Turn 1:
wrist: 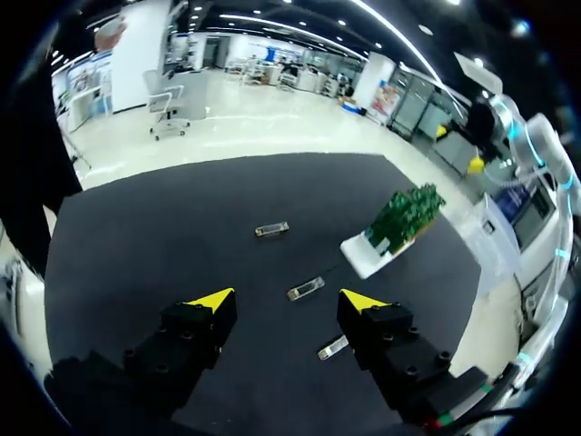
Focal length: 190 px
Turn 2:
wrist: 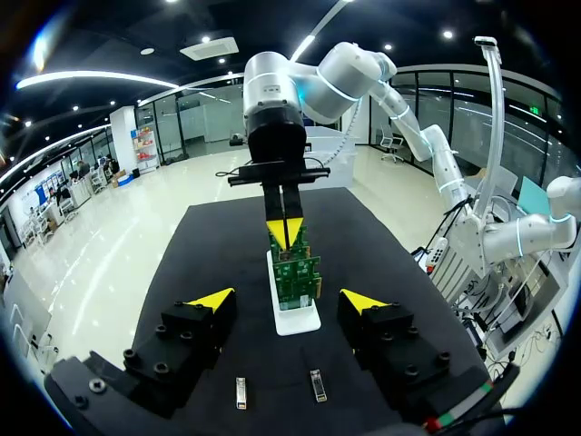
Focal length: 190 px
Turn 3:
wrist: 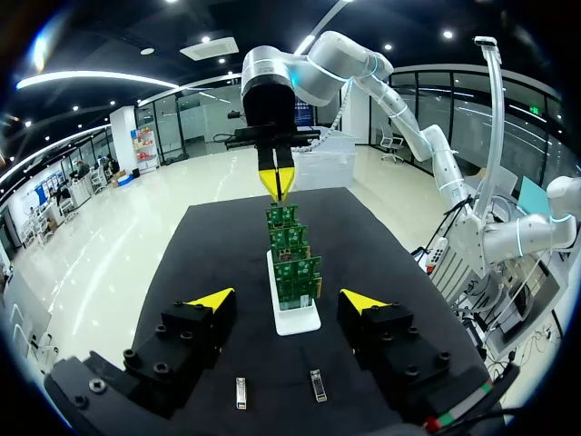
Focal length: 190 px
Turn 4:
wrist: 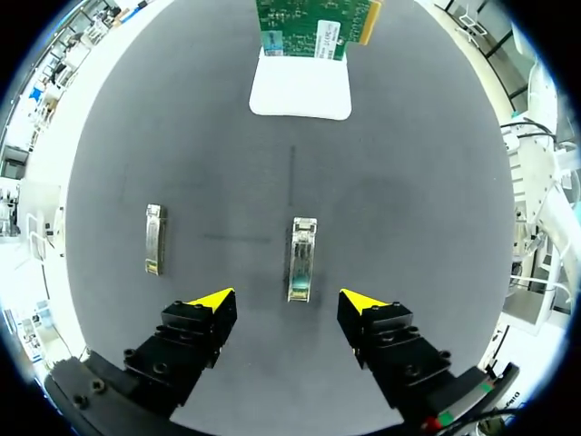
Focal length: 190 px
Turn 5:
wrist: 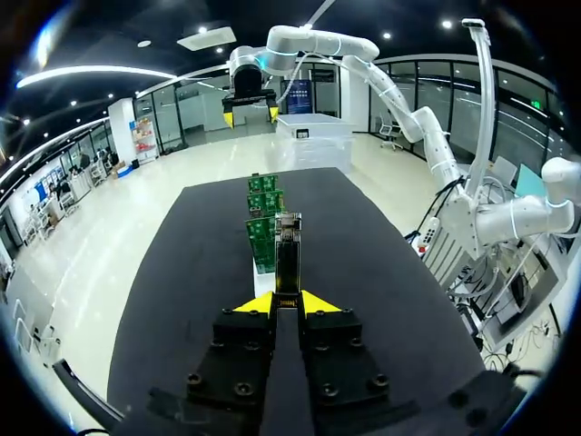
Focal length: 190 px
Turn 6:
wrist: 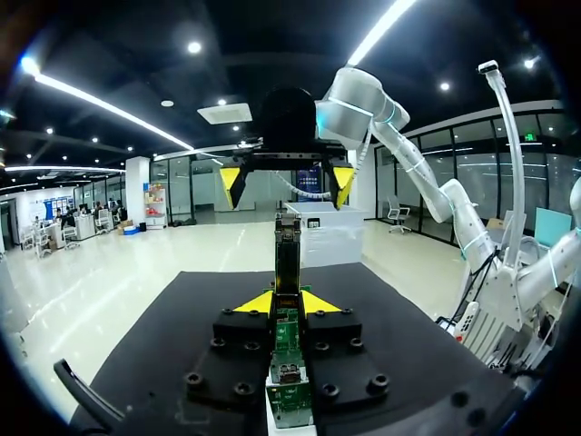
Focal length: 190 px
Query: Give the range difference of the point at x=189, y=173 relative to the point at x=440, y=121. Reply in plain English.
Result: The front-to-back separation from the point at x=440, y=121 back to the point at x=189, y=173 is 7.6 ft.
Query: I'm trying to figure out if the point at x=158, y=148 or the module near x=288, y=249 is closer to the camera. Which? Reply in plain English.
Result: For the point at x=158, y=148 versus the module near x=288, y=249, closer to the camera is the module near x=288, y=249.
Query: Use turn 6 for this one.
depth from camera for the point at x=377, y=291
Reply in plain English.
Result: The distance from the camera to the point at x=377, y=291 is 1.6 ft.
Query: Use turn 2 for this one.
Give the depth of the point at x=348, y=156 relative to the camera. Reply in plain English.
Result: The picture puts the point at x=348, y=156 at a depth of 8.1 ft.
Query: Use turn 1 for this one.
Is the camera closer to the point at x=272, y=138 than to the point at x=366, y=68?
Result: yep
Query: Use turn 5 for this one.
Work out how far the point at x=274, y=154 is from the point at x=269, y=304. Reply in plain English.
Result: The Euclidean distance from the point at x=274, y=154 to the point at x=269, y=304 measures 12.0 ft.
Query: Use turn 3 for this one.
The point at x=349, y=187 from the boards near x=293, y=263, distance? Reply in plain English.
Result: The vector from the point at x=349, y=187 to the boards near x=293, y=263 has a length of 8.7 ft.
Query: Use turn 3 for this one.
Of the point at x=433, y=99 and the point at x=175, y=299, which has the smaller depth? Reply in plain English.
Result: Between the point at x=433, y=99 and the point at x=175, y=299, the one that comes first in depth is the point at x=175, y=299.
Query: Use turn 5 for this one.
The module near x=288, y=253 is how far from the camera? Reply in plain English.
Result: The estimated depth of the module near x=288, y=253 from the camera is 0.4 ft.
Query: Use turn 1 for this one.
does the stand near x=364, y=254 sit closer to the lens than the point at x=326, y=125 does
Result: yep
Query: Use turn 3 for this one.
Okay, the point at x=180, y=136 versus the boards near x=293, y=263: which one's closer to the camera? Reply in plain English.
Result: Out of the point at x=180, y=136 and the boards near x=293, y=263, closest to the camera is the boards near x=293, y=263.
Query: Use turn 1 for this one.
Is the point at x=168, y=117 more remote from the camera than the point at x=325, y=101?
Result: nope
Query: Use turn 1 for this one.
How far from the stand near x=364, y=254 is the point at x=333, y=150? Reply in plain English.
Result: The distance from the point at x=333, y=150 to the stand near x=364, y=254 is 8.1 ft.
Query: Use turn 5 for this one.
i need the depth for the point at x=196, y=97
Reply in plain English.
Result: The distance between the camera and the point at x=196, y=97 comes out to 13.7 ft.
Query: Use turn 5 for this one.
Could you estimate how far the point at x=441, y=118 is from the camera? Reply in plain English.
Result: The distance from the camera to the point at x=441, y=118 is 9.2 ft.
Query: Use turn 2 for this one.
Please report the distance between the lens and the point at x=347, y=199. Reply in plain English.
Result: Looking through the camera, the point at x=347, y=199 is about 2.4 ft away.
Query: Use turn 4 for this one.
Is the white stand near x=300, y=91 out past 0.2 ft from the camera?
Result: yep
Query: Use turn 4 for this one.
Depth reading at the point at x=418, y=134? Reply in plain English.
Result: The point at x=418, y=134 appears at a camera distance of 0.4 ft.
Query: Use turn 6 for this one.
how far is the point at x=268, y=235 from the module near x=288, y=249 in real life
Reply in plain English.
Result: The module near x=288, y=249 and the point at x=268, y=235 sit about 13.9 ft from each other.
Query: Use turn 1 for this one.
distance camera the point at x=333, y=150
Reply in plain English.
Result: The point at x=333, y=150 sits 8.3 ft from the camera.
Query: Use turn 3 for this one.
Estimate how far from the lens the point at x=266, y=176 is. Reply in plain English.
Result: The estimated depth of the point at x=266, y=176 from the camera is 0.7 ft.
